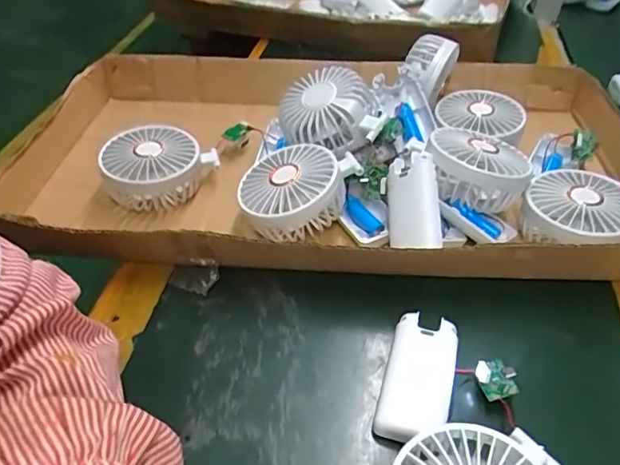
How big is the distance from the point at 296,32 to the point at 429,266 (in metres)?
0.482

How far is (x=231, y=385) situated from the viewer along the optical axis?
35.1 cm

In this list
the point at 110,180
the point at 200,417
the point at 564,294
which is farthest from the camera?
the point at 110,180

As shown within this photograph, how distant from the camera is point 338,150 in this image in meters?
0.463

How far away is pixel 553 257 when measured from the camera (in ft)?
1.252

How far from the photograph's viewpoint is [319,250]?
37.9 cm

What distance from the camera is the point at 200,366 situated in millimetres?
362

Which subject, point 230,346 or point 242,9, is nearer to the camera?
point 230,346

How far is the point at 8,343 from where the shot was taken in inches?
10.63

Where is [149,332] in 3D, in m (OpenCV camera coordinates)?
(-0.118, 0.074, 0.386)

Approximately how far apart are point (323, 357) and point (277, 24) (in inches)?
21.38

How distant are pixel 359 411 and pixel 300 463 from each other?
5.1cm

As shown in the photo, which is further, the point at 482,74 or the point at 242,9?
the point at 242,9

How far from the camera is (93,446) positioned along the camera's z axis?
0.239 metres

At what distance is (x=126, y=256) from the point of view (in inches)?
16.53

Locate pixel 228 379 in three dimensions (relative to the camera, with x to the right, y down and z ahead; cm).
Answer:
(-5.5, 10.0, 35.5)

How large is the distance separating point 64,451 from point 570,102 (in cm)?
61.3

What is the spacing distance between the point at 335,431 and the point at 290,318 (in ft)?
0.309

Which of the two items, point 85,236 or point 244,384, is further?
point 85,236

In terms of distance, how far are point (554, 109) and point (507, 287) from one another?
1.024ft

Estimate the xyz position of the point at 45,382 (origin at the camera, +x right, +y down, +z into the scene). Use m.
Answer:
(-0.131, 0.074, 0.258)

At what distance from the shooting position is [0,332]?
0.879ft

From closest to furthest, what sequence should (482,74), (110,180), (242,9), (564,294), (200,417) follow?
(200,417)
(564,294)
(110,180)
(482,74)
(242,9)
